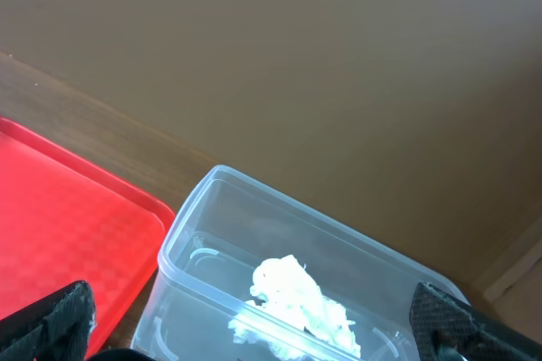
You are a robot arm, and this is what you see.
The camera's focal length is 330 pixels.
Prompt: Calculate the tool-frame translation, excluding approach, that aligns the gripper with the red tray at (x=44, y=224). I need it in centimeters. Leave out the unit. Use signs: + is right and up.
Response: (-20.0, -10.0)

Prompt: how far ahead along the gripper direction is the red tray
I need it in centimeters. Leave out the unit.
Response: 19.3

